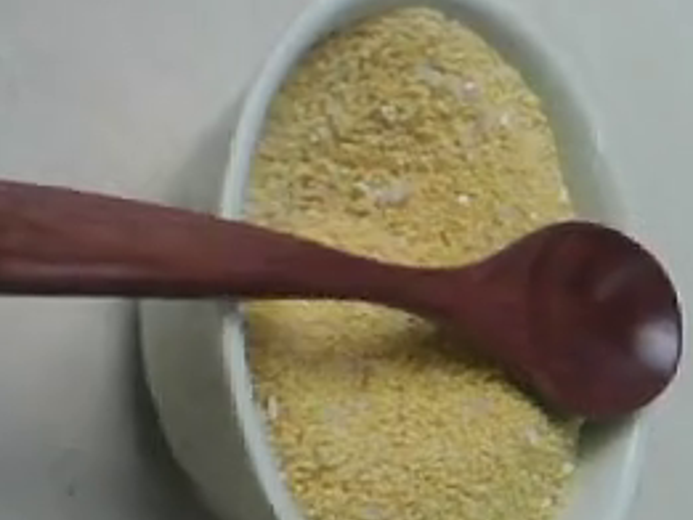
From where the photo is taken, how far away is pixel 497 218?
0.863 ft

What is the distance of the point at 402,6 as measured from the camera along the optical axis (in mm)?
242

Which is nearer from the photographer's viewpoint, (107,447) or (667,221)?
(107,447)

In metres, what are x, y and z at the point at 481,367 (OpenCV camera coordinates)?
(0.026, 0.021, 0.249)

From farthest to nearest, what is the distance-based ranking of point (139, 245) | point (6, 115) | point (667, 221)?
1. point (667, 221)
2. point (6, 115)
3. point (139, 245)

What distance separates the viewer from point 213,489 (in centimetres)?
22.2

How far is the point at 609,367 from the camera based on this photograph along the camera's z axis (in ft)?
0.855

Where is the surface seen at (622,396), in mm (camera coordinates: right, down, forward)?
(56, 28, 263)

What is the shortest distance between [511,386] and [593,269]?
1.25 inches

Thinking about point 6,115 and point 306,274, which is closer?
point 306,274

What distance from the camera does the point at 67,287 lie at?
6.86 inches

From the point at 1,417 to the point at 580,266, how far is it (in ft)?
0.373

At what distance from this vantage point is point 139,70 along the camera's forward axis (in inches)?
10.26

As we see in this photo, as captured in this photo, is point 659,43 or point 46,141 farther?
point 659,43

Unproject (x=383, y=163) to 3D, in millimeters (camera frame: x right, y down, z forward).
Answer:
(7, -19, 255)

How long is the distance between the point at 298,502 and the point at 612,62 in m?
0.223

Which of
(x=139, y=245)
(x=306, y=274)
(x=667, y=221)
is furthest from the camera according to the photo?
(x=667, y=221)

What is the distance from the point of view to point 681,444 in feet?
1.313

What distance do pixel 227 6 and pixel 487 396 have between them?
0.100 m

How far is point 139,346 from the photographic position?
0.251m

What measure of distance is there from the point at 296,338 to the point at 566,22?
0.189 metres

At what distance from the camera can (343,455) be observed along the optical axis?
224mm

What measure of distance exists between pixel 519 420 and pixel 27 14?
0.118 m
